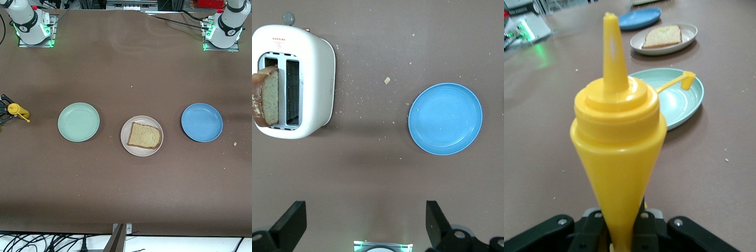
Please verify whether the lens is less than 7.1 centimeters from the surface at (569, 238).
A. No B. Yes
A. No
In terms of distance from the camera, does the surface at (643, 133) exceed the surface at (574, 225)?
A. Yes B. No
B. No
How far are the yellow squeeze bottle near (616, 141) and the surface at (569, 238) from each other?
A. 28.1 centimeters B. 6.3 centimeters C. 13.3 centimeters
B. 6.3 centimeters
